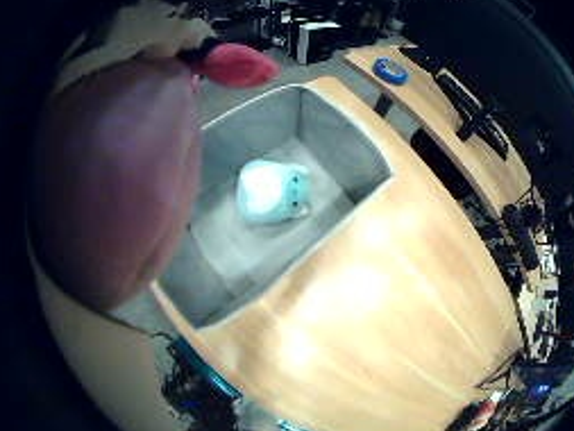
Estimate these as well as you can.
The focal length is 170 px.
- Please tell me the depth of the spot at (457, 71) as seen from the camera.
- 9.8 inches
- Please tell me the depth of the spot at (398, 246) as seen from the camera.
- 13.0 inches
- Please tell me the depth of the spot at (321, 330) as seen from the camera.
- 12.2 inches
- Please tell me the depth of the spot at (296, 82) as seen from the camera.
- 56.0 inches
- Please tell me the depth of the spot at (334, 293) as seen from the camera.
- 12.7 inches
- Please tell me the depth of the spot at (414, 134) as seen from the camera.
- 27.1 inches
- How far away does the spot at (359, 266) sit from the point where this was shot?
- 13.0 inches
- If you stretched a string from the spot at (334, 293) straight to the spot at (414, 134), how long would it be?
- 36.2 inches
